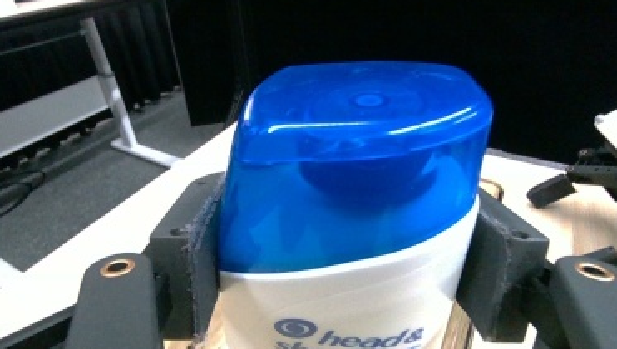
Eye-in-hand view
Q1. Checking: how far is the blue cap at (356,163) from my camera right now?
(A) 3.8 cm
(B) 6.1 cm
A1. B

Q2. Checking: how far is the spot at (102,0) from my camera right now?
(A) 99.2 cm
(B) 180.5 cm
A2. A

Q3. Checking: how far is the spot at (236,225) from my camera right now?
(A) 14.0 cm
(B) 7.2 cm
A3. B

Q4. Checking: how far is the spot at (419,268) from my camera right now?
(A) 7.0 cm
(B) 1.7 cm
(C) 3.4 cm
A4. A

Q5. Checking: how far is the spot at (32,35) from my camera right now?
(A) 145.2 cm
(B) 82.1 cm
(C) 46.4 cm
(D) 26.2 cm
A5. A

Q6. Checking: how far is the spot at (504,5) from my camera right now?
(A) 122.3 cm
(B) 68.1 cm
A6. B

